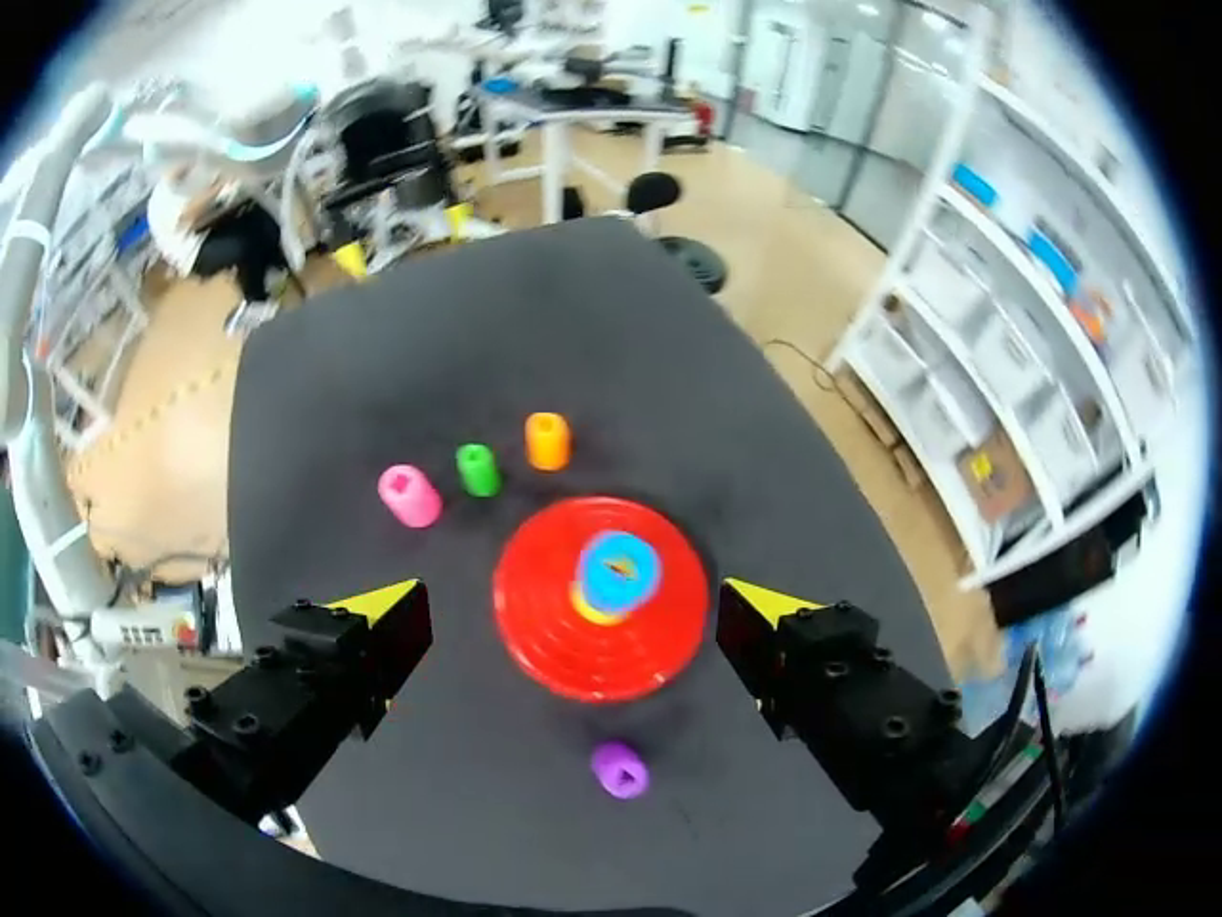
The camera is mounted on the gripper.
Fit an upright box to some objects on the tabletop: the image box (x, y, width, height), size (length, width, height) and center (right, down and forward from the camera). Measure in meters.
pink cylinder: [378, 464, 65, 63]; [0.041, 0.040, 0.054]; [-0.168, 0.037, 0.314] m
green cylinder: [456, 443, 44, 54]; [0.029, 0.025, 0.052]; [-0.110, 0.015, 0.334] m
orange cylinder: [525, 413, 46, 59]; [0.038, 0.030, 0.051]; [-0.055, -0.012, 0.355] m

